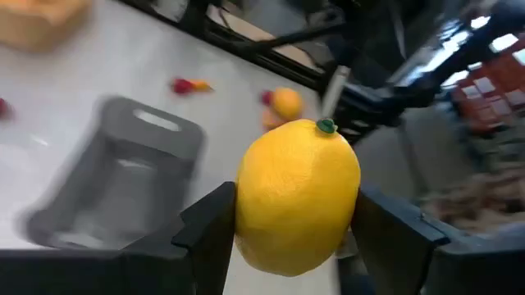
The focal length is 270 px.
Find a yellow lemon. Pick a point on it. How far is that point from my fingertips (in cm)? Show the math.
Where the fingertips would meet: pixel (289, 197), depth ≈ 11.0 cm
Yellow lemon: pixel (297, 197), depth ≈ 8.5 cm
Ahead = object depth − fingertip depth = 8.5 − 11.0 = -2.5 cm
Right of the fingertips ≈ 0.0 cm
Down from the fingertips ≈ -0.4 cm
Distance = √(ahead² + right² + down²) = √((-2.5)² + 0.0² + (-0.4)²) = 2.5 cm
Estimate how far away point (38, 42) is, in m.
0.412
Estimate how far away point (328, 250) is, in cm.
9.3
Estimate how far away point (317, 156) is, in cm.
8.8
